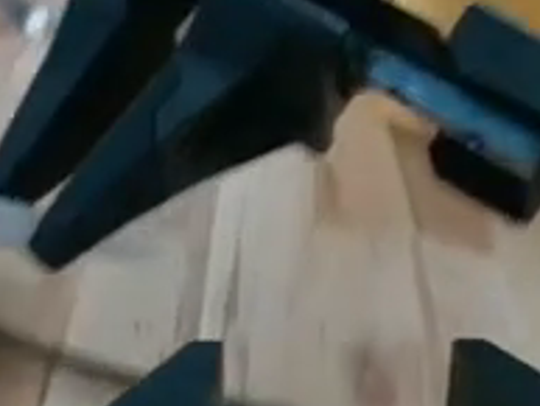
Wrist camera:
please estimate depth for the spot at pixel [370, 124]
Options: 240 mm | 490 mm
490 mm
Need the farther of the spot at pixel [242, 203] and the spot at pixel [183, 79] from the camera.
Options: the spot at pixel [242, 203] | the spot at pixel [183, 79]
the spot at pixel [242, 203]
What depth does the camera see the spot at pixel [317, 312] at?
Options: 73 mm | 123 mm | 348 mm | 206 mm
348 mm
